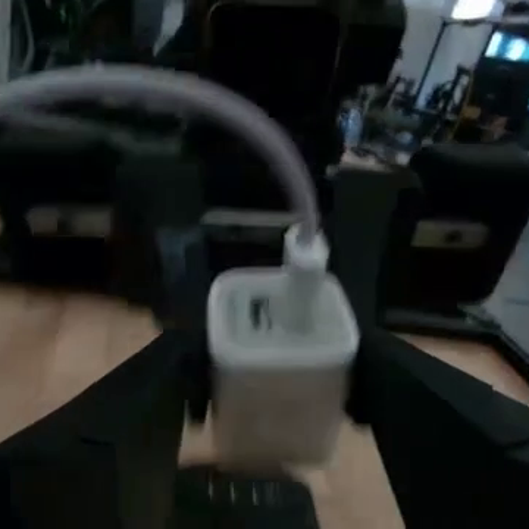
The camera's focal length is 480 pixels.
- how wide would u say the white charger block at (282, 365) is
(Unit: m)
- About 0.028 m, judging by the image.
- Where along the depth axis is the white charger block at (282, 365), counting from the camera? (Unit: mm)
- Depth: 96 mm.
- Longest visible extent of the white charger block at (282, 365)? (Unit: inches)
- Around 1.7 in, longest side.
